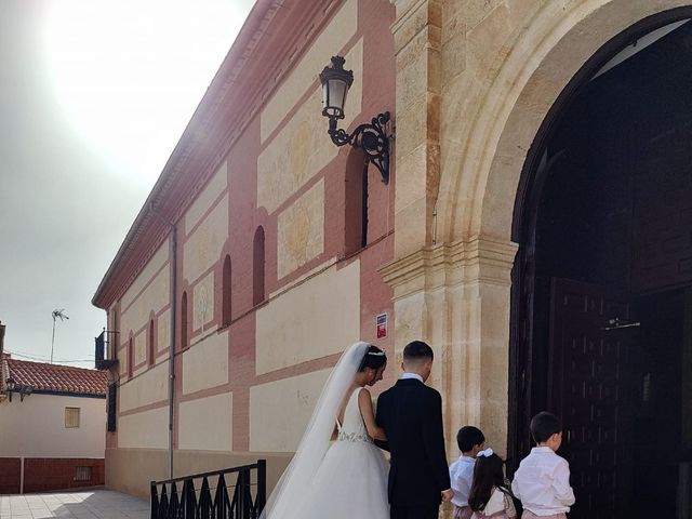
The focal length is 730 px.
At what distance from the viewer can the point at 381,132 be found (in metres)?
6.14

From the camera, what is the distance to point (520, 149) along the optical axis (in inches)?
195

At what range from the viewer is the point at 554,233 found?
5.43 metres

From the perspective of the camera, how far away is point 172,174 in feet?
46.0

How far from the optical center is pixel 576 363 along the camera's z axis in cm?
524

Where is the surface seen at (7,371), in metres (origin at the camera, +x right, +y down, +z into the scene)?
(-12.28, 4.05, 26.59)

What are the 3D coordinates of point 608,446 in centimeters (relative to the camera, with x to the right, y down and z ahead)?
(193, 137, 540)

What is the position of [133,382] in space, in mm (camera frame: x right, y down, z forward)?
(-5679, 3280, 19625)

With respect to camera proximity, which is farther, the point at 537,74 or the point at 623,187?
the point at 623,187

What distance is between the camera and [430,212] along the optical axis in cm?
523

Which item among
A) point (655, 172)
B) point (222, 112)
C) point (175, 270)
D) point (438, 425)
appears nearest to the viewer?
point (438, 425)

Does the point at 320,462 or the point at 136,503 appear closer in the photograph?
the point at 320,462

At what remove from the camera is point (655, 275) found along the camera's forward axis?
5.53 m

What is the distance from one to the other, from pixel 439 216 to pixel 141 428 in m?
14.8

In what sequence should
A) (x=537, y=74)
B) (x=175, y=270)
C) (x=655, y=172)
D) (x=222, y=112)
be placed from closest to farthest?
(x=537, y=74) < (x=655, y=172) < (x=222, y=112) < (x=175, y=270)

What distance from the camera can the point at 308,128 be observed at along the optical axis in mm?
8219

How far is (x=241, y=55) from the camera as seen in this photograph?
964 cm

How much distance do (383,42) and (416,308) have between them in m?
2.62

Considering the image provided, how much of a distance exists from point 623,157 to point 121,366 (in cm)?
1897

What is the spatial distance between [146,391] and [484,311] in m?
14.3

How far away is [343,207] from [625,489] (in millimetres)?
3527

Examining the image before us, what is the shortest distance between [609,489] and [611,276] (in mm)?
1593
